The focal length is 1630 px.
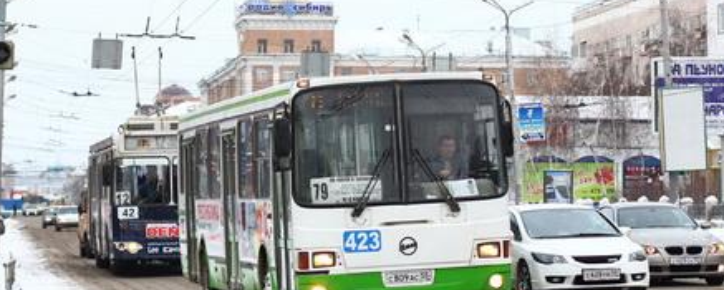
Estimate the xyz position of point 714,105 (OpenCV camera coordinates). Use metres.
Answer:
(12.68, -1.43, 58.26)

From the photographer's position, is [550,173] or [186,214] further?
[550,173]

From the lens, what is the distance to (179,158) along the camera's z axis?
24058 mm

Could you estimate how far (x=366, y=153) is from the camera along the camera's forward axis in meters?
16.7

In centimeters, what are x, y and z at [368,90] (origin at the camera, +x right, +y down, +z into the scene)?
(7, -57, 1685)

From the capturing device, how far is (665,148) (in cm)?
5288

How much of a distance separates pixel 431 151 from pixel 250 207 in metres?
2.87

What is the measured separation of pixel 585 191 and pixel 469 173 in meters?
60.5

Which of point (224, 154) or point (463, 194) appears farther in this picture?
point (224, 154)

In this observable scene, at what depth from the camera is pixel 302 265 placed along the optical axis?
16.4 metres

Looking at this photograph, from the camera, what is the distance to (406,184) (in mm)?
16603

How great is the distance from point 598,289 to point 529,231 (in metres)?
1.37

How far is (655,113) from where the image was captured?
56966mm

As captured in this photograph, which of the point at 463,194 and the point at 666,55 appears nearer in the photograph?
the point at 463,194

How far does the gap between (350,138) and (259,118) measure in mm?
1758

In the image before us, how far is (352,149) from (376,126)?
13.8 inches

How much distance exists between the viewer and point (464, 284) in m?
16.7

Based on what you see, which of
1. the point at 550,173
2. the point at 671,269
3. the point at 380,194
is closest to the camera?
the point at 380,194

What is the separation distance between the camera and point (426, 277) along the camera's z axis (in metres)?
16.6

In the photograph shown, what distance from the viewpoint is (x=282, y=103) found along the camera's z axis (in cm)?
1705

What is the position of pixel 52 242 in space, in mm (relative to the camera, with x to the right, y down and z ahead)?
(-11636, 3672, 61390)

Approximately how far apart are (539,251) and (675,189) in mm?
32638

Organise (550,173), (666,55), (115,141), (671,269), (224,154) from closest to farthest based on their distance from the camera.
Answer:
(224,154), (671,269), (115,141), (666,55), (550,173)
